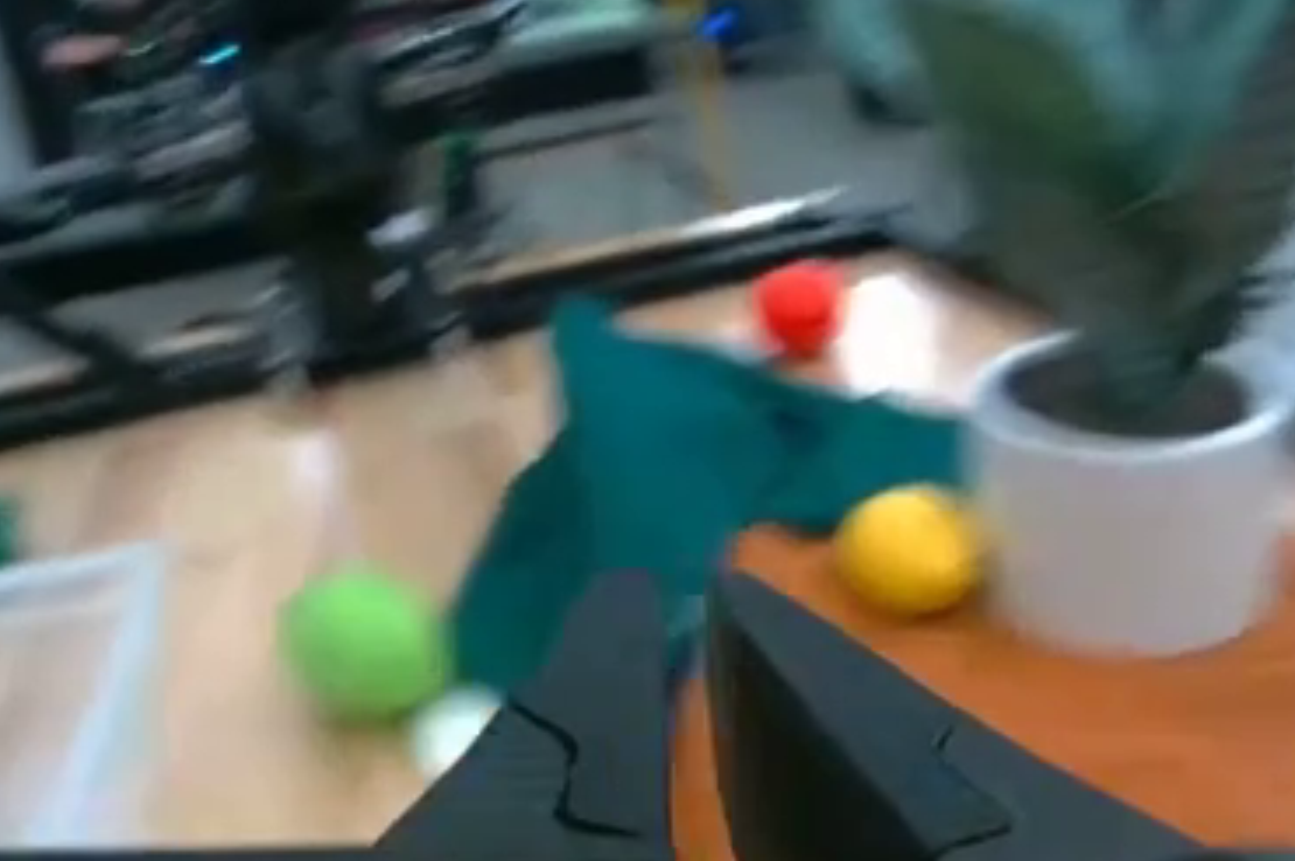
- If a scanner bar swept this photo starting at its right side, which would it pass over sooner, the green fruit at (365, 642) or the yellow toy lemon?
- The yellow toy lemon
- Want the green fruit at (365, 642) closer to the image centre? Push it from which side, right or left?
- Left
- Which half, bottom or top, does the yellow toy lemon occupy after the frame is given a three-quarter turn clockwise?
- Top
